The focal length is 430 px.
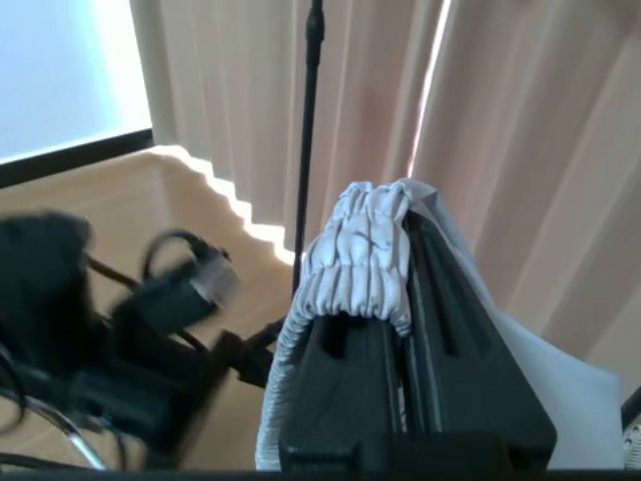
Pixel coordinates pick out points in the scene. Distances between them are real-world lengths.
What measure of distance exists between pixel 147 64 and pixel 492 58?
3.725 ft

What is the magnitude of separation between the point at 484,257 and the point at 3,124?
177.6 cm

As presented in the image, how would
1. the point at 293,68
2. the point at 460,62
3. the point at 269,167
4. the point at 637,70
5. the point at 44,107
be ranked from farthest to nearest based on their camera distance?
the point at 44,107, the point at 269,167, the point at 293,68, the point at 460,62, the point at 637,70

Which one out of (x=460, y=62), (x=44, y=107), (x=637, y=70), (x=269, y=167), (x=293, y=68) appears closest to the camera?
(x=637, y=70)

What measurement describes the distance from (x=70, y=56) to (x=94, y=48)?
89 mm

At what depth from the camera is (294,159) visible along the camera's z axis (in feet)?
3.83

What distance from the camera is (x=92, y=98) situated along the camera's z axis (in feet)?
5.99

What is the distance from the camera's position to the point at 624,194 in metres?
0.66

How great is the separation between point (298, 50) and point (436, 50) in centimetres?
33.9

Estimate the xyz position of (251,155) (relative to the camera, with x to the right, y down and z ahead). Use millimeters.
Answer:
(-197, -245, 1280)

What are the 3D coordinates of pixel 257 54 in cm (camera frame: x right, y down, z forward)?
(-15.1, -44.8, 106.0)

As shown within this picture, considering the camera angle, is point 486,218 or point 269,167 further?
point 269,167

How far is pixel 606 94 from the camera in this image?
0.60 m

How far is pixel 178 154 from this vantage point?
1.60m

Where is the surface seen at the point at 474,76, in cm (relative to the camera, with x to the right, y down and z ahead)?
(26.4, -27.9, 72.2)

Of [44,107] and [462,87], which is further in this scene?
[44,107]

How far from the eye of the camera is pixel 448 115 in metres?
0.80

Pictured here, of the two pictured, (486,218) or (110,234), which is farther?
(110,234)

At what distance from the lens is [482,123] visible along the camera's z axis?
763 millimetres

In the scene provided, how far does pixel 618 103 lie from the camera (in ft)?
1.97

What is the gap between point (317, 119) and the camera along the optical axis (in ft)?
3.49

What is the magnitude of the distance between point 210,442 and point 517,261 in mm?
775

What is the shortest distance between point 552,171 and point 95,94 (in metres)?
1.77
